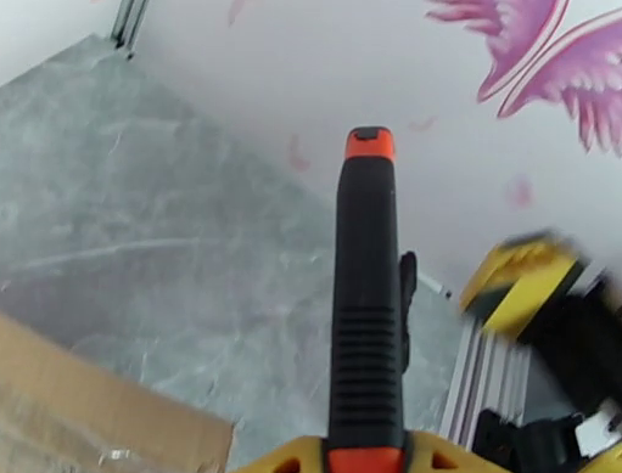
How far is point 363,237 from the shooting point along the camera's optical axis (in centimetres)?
12.3

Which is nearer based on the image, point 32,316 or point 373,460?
point 373,460

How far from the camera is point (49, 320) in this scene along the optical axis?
438 millimetres

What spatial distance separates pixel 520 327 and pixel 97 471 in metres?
0.247

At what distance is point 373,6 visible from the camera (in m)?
0.596

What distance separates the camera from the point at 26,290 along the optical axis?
17.36 inches

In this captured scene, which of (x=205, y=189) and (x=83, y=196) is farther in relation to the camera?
(x=205, y=189)

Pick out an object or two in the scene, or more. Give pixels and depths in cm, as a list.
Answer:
- orange-and-black utility knife [366, 310]: 10.8 cm

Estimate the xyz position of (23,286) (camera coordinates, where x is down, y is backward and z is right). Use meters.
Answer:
(0.053, -0.441, -0.286)

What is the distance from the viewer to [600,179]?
1.995 feet

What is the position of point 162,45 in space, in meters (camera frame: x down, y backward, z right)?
(-0.292, -0.737, -0.239)

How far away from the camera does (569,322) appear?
246 millimetres

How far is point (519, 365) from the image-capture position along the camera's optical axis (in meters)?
0.702

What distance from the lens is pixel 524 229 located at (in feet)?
2.282

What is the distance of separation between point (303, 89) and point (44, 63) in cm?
37.6

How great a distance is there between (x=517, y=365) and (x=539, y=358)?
49.3cm

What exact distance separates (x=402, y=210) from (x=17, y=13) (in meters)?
0.602
